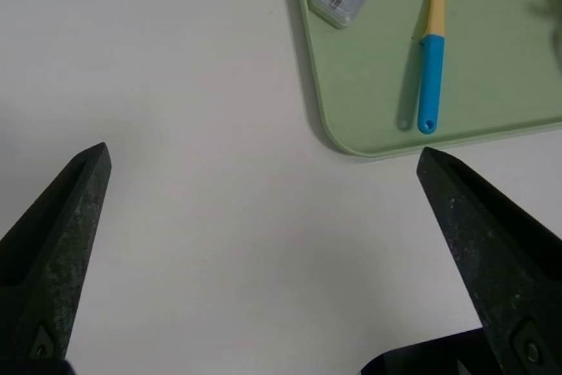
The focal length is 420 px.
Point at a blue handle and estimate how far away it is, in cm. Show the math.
Pixel: (433, 41)
Edge pixels: (428, 133), (433, 34)
Apparent size = sqrt((433 - 428)**2 + (133 - 34)**2) = 99 px
True size ~ 7.6 cm
Depth = focal length * true size / apparent size = 420 * 7.6 / 99 = 32.2 cm
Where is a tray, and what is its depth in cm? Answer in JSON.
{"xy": [530, 83], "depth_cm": 33.1}
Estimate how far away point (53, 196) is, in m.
0.098
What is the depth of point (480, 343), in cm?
31.4
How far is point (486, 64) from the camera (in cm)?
32.7
